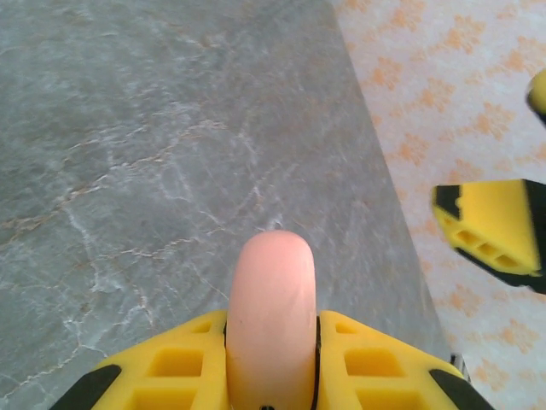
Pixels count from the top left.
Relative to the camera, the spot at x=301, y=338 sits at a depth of 7 cm.
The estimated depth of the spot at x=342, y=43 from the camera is 54 cm.
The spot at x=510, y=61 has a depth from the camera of 49 cm.
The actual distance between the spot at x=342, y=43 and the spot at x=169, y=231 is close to 48 cm.
